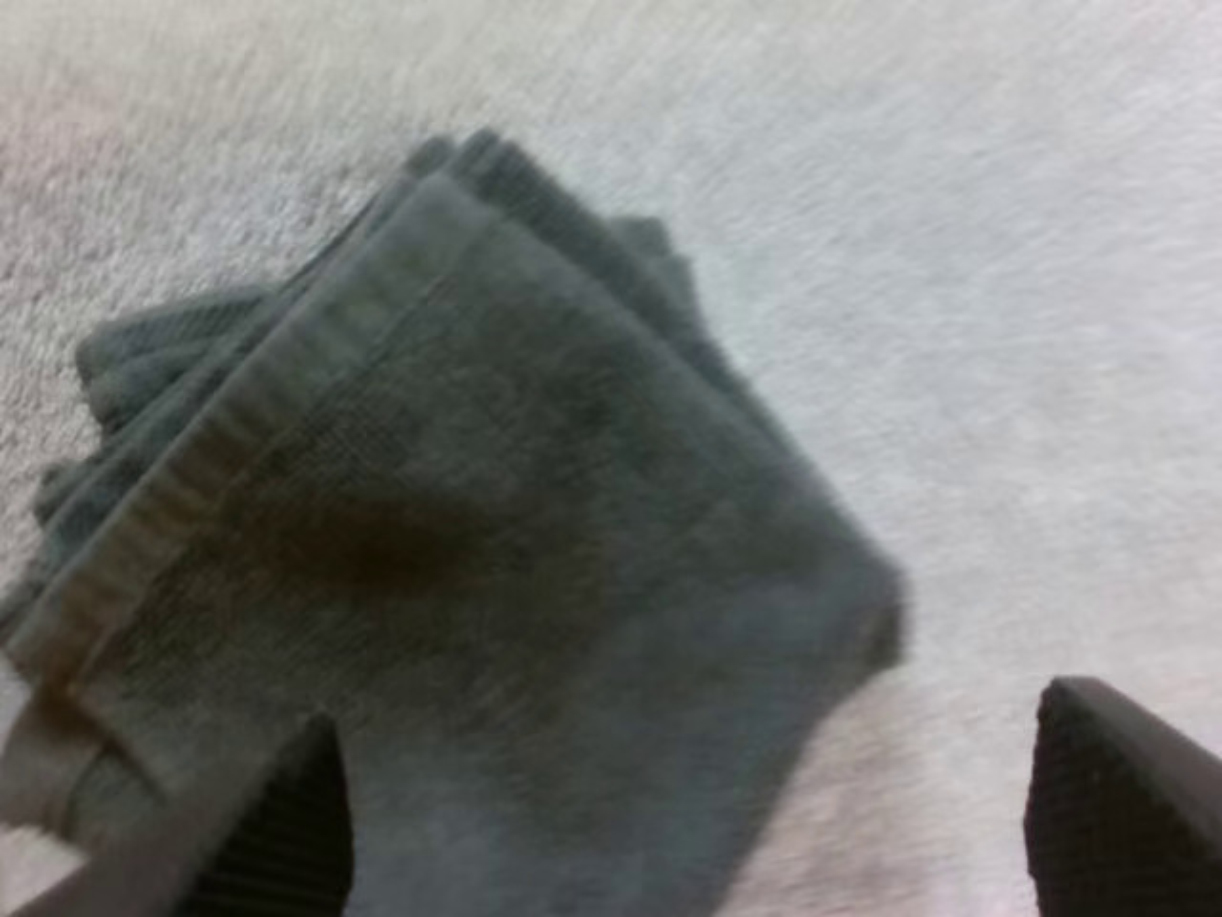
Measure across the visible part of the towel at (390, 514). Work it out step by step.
Actual size ~ 17.5 cm
Edge pixels: (101, 443), (898, 641)
Apparent size = sqrt((898 - 101)**2 + (641 - 443)**2) = 821 px
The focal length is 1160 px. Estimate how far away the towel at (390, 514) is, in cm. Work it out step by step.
Depth = focal length * actual size / apparent size = 1160 * 17.5 / 821 = 24.7 cm
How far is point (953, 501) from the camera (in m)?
0.303
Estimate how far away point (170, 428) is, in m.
0.243
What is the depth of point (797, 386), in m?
0.300
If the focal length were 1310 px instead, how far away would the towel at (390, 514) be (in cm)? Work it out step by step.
Depth = focal length * actual size / apparent size = 1310 * 17.5 / 821 = 27.9 cm
